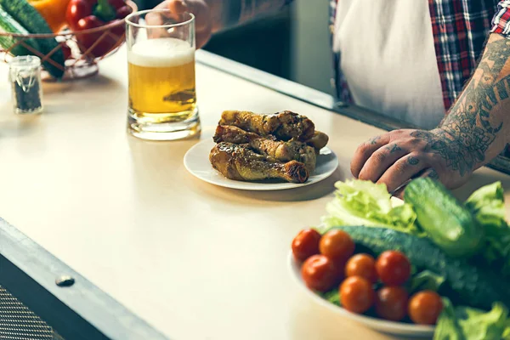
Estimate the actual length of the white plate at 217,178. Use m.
0.17 m
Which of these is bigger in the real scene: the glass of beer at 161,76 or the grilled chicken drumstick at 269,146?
The glass of beer
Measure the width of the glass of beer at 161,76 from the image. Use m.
0.08 m
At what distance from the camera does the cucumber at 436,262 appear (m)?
1.01 m
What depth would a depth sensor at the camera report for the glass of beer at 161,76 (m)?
1.42 m
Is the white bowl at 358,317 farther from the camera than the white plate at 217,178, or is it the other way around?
The white plate
